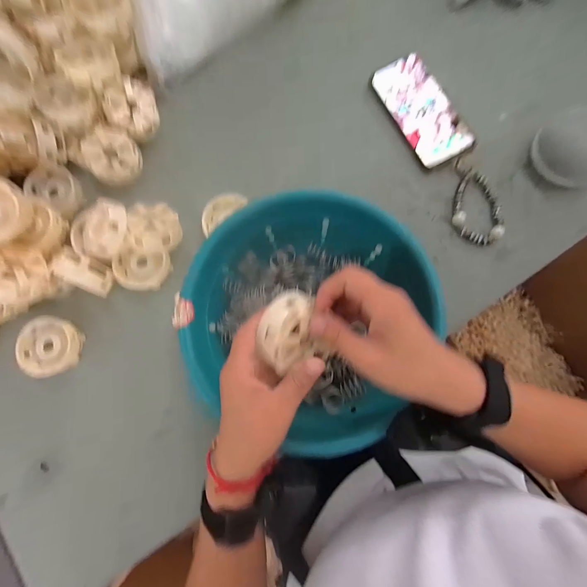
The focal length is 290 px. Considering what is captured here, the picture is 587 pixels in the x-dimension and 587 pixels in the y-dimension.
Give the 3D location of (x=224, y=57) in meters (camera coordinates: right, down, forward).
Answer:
(-0.102, -0.350, 0.426)

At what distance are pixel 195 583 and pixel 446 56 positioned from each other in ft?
2.28

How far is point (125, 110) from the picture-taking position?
1.237 feet

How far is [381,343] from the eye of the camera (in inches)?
8.25

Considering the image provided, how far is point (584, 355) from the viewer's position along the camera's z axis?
2.782 ft

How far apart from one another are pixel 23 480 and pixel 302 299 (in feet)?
1.42

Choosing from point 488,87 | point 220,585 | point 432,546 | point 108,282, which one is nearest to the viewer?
point 432,546

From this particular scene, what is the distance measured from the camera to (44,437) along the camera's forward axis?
1.228 ft

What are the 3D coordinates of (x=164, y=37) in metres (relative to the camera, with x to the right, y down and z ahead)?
(-0.174, -0.346, 0.390)

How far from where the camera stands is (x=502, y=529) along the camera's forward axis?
0.21 meters

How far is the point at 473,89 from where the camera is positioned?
417 mm

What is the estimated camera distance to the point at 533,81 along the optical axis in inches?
15.42

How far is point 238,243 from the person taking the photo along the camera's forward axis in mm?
333

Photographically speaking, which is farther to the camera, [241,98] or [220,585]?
[241,98]

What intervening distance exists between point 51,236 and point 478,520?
0.52m

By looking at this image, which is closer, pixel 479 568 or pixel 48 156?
pixel 479 568

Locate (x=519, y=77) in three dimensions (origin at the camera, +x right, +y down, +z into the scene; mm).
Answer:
(310, -297, 396)

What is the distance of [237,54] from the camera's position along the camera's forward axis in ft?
1.41

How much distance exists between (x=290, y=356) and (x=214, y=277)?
143 mm

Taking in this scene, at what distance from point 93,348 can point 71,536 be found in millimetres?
231

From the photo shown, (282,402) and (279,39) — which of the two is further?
(279,39)

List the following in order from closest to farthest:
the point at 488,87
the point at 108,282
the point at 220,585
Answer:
1. the point at 220,585
2. the point at 108,282
3. the point at 488,87

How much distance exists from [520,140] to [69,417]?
2.355 feet
